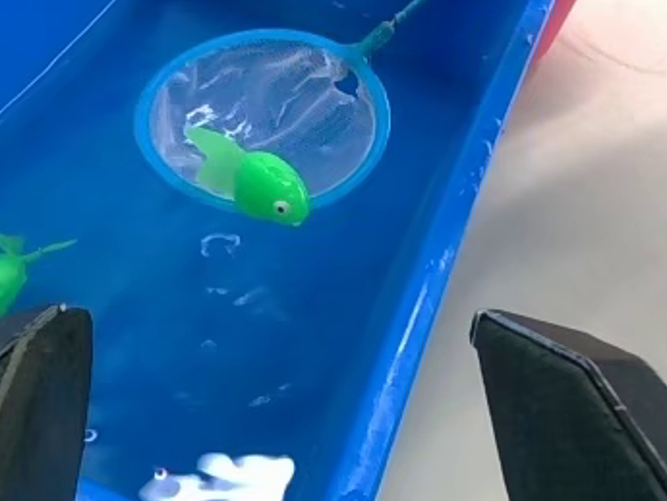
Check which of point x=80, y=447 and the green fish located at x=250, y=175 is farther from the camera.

green fish located at x=250, y=175

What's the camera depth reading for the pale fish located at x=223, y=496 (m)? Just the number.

0.200

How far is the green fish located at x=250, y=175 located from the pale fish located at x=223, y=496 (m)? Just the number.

0.089

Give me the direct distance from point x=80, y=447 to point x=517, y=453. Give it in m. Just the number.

0.051

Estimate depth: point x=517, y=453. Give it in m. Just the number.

0.089

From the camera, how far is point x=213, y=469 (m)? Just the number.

0.205

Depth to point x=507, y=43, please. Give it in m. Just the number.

0.297

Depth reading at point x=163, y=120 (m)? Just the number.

0.246

